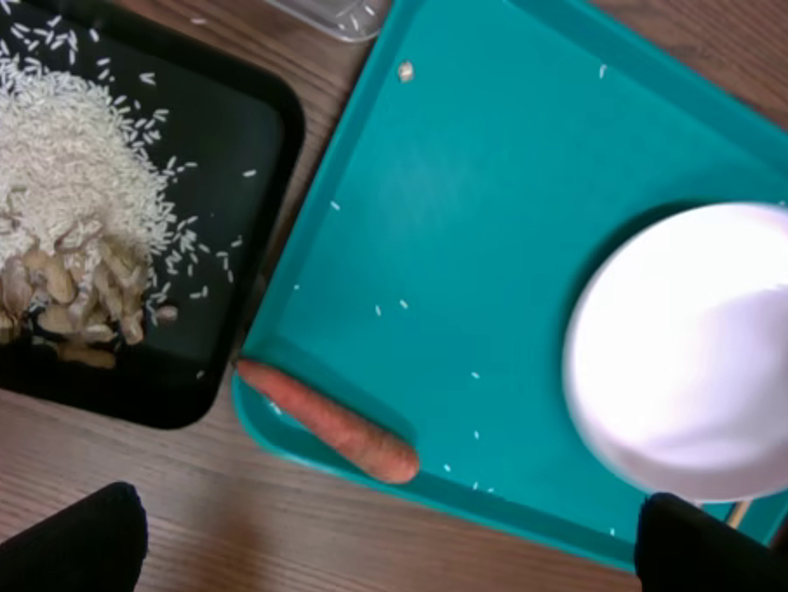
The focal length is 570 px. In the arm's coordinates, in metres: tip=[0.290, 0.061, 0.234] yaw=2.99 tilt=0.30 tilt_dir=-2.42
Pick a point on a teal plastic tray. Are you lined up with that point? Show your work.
Teal plastic tray: pixel (552, 138)
Where the gripper would land: (311, 281)
Gap right in the picture ~ 0.139 m
Gap up in the picture ~ 0.082 m
Picture right, in the arm's axes = (cos(yaw), sin(yaw)) = (cos(2.99), sin(2.99)) = (-0.989, 0.151)
Picture up, in the arm's axes = (-sin(yaw), cos(yaw)) = (-0.151, -0.989)
Move = gap right * picture right + gap up * picture up = 0.139 * (-0.989, 0.151) + 0.082 * (-0.151, -0.989) = (-0.150, -0.060) m
Target = tip + move = (0.290, 0.061) + (-0.150, -0.060) = (0.140, 0.001) m
Length of the move = sqrt((-0.150)**2 + (-0.060)**2) = 0.162 m
Lined up (within 0.02 m)? 0.162 >= 0.02, so no
